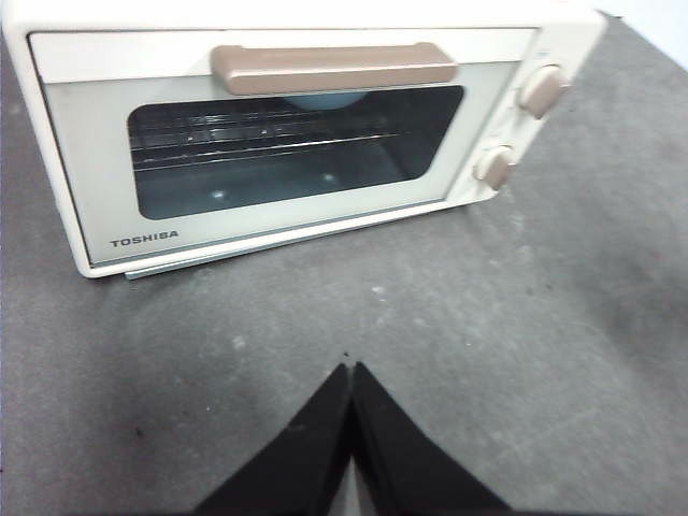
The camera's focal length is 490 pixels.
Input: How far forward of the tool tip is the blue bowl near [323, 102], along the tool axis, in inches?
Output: ~8.3 in.
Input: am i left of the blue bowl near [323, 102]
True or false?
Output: False.
